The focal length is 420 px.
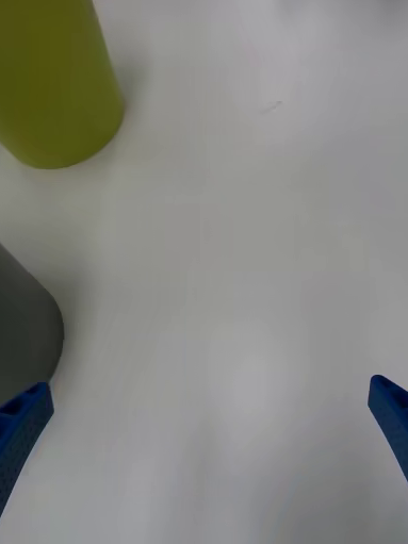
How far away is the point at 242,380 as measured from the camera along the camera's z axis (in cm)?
36.8

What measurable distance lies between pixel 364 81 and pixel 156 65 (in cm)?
26.3

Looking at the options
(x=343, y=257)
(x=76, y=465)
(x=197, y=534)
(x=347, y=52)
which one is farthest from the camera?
(x=347, y=52)

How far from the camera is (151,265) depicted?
42.9cm

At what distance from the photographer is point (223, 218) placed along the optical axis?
0.44 meters

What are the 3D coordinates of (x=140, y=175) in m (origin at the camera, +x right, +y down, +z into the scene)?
(-0.073, -0.110, 0.479)

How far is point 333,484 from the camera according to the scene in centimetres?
32.4

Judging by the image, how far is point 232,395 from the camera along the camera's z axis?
36.4cm

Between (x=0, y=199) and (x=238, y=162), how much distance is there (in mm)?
282

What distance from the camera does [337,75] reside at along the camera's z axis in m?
0.49

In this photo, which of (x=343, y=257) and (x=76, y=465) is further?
(x=343, y=257)

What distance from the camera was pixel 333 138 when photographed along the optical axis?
45.6 cm

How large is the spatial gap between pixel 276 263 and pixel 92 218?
20.8 centimetres

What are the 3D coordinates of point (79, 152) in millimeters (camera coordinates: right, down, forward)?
(-144, -138, 488)

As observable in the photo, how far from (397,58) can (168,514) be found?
540 mm

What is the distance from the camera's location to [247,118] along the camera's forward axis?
486 mm

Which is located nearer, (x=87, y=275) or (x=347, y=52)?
(x=87, y=275)
